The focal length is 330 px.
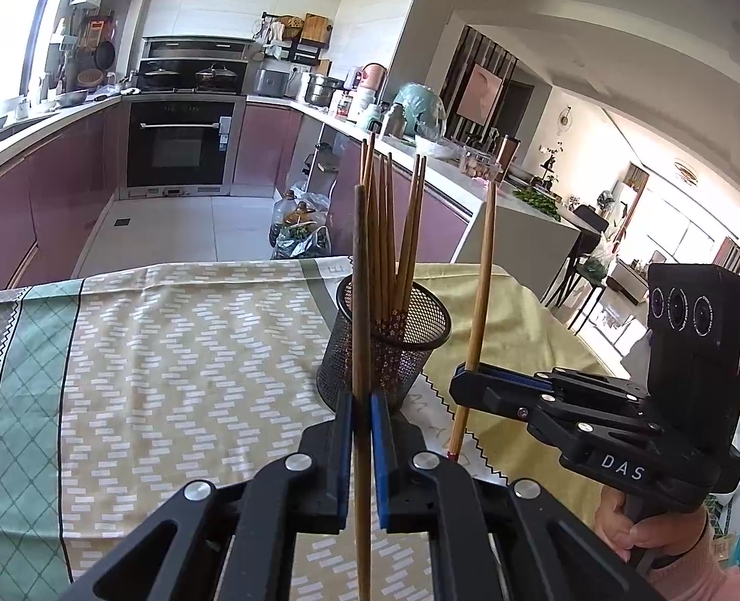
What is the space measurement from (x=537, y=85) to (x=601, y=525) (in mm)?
5080

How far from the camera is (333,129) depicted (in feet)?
5.04

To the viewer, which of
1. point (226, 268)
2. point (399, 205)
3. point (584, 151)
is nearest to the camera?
point (226, 268)

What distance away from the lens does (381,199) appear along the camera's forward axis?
254 mm

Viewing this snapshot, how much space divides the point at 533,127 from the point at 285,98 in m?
3.50

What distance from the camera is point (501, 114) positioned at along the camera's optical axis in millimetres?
3631

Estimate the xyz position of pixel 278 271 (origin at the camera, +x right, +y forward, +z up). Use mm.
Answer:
(-111, 387, 36)

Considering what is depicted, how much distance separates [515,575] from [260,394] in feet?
0.79

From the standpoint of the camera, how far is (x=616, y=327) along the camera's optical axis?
3454 mm

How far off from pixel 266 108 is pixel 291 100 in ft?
0.67

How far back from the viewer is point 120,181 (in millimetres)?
1702

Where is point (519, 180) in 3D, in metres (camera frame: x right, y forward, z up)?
(1.150, 2.222, 0.928)

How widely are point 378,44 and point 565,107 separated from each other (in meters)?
3.73

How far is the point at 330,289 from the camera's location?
39.7 cm

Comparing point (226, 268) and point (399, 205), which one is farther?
point (399, 205)

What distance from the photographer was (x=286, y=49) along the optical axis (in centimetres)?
206.1

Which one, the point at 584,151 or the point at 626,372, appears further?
the point at 584,151

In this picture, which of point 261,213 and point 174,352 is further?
point 261,213

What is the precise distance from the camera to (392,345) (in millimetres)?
208

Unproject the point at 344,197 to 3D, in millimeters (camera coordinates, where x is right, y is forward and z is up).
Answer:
(-108, 1385, 452)

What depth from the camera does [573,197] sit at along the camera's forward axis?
188.49 inches

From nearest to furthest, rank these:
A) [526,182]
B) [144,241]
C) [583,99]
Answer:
[144,241] → [526,182] → [583,99]

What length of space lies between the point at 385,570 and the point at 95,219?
214.1 centimetres
